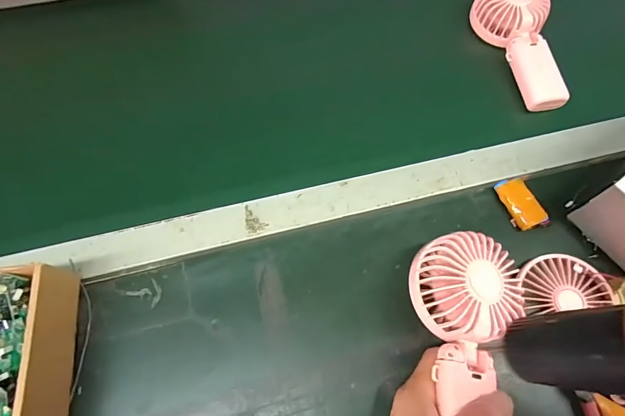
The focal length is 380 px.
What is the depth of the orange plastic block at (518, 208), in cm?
38.2
